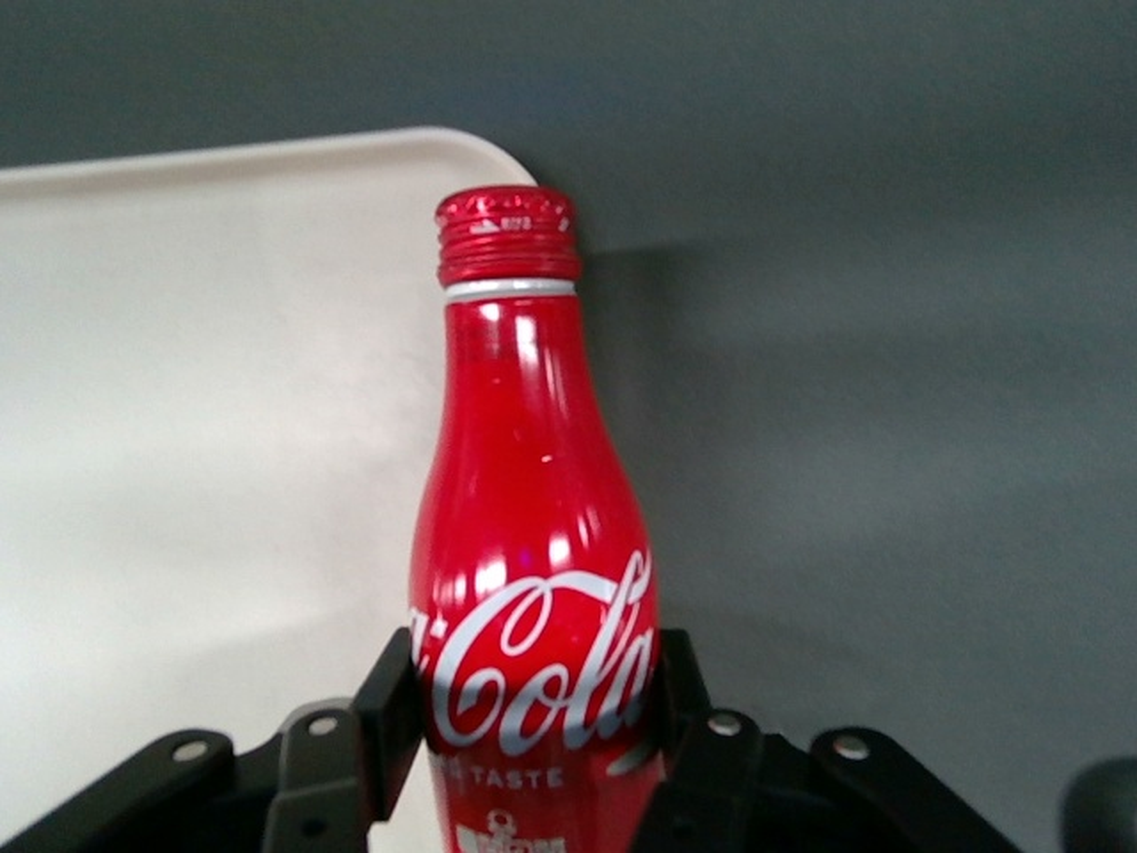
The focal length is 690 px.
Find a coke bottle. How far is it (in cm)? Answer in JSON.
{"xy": [535, 622], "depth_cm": 12.6}
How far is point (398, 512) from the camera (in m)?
0.204
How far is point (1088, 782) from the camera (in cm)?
21.8
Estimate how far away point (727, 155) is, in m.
0.200
